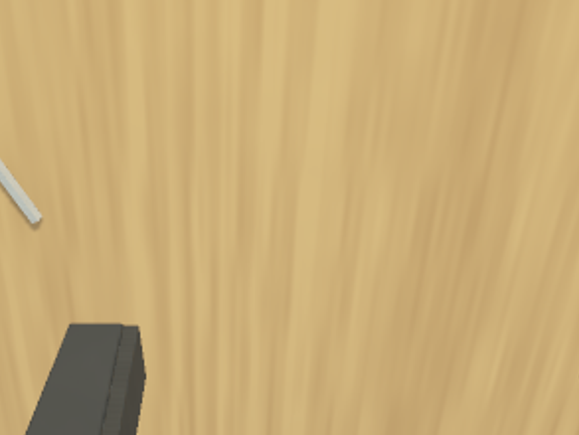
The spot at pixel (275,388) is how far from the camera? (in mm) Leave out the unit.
274
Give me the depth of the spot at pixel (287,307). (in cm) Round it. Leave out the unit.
25
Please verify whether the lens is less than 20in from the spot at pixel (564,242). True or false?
True
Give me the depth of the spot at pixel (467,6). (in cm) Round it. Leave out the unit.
20
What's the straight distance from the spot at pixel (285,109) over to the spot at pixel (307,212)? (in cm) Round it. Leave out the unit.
3
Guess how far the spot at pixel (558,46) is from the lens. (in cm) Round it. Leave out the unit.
21
